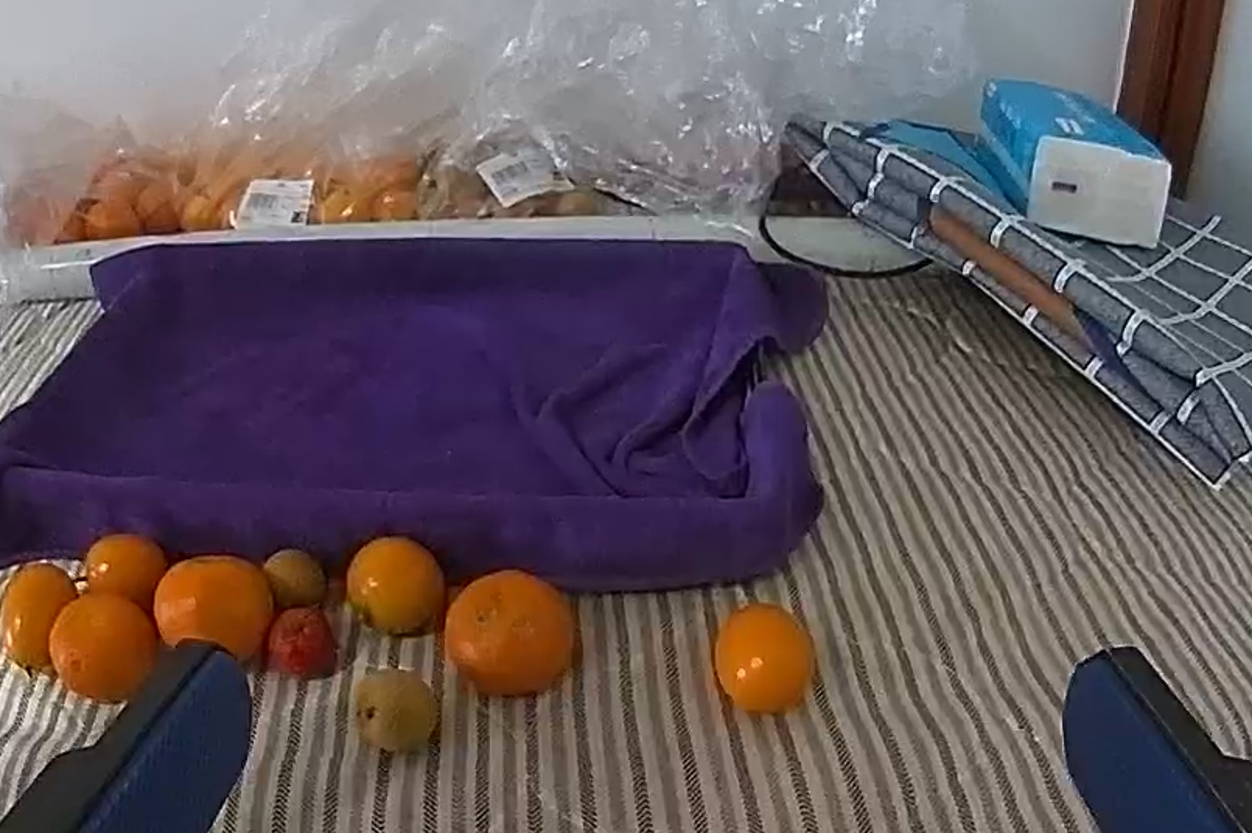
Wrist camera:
If the tissue pack slides left in the image, does the sideways gap between it and the lone orange at pixel [765, 655] get smaller?
yes
Subtracting the camera distance of the large orange at pixel [509, 631] from that of the tissue pack, is the result negative or positive?
positive
Which vertical edge of the frame is the closest one to the tissue pack, left or right?
right
In a y-up frame laid over the photo, is the y component of the offset vector from the lone orange at pixel [765, 655] toward the tissue pack negative or positive?
positive
If a robot that mixes up left and right were told to grab the one on the left in this view, which of the lone orange at pixel [765, 655] or the large orange at pixel [509, 631] would it grab?
the lone orange
To crop the tissue pack out of the photo while keeping the lone orange at pixel [765, 655], which edge should you trim from: top or bottom?
top
